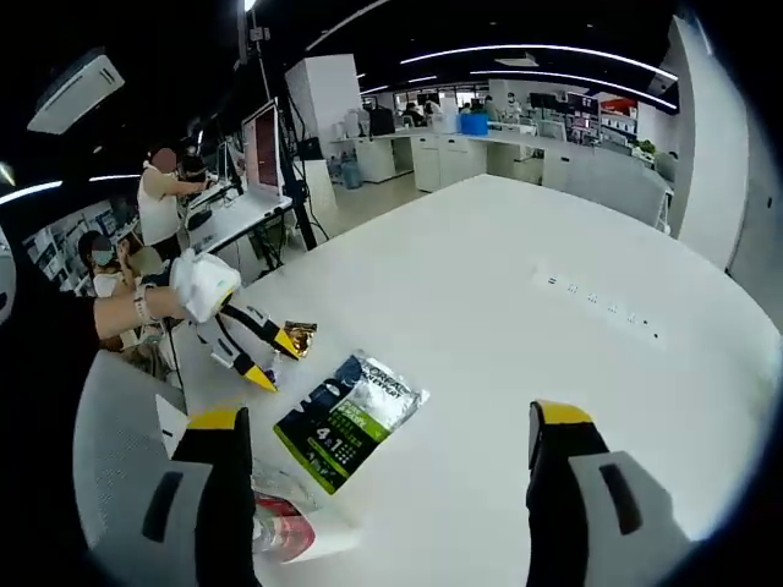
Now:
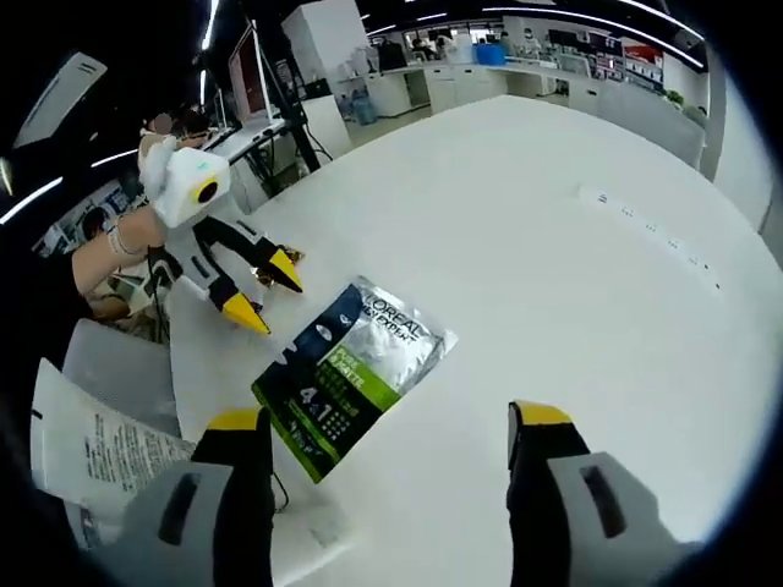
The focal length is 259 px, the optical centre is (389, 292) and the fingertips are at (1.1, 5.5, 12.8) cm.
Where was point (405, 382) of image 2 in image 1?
[394, 423]
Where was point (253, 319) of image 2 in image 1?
[266, 383]
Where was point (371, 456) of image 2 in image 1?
[372, 474]
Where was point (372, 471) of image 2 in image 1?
[373, 484]
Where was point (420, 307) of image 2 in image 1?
[403, 373]
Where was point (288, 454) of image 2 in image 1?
[307, 475]
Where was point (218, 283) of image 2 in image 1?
[239, 358]
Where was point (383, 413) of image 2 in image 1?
[379, 444]
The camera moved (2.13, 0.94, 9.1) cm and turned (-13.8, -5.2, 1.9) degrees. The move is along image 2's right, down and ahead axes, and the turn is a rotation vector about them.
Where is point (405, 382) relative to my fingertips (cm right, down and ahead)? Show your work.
In image 1: (394, 423)
Lens distortion: too large to triangulate
Depth by eye ~ 18.0 cm
Right of the camera ~ 1.2 cm
Down from the camera ~ 6.5 cm
From the fingertips = (right, down, depth) - fingertips = (1.2, 6.5, 18.0) - (1.1, 5.5, 12.8) = (0.1, 1.0, 5.2) cm
Between the fingers? no
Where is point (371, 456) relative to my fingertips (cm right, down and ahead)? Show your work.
In image 1: (372, 474)
Lens distortion: too large to triangulate
Depth by eye ~ 15.3 cm
Right of the camera ~ -1.3 cm
Down from the camera ~ 11.4 cm
From the fingertips = (right, down, depth) - fingertips = (-1.3, 11.4, 15.3) - (1.1, 5.5, 12.8) = (-2.4, 5.9, 2.5) cm
Between the fingers? no
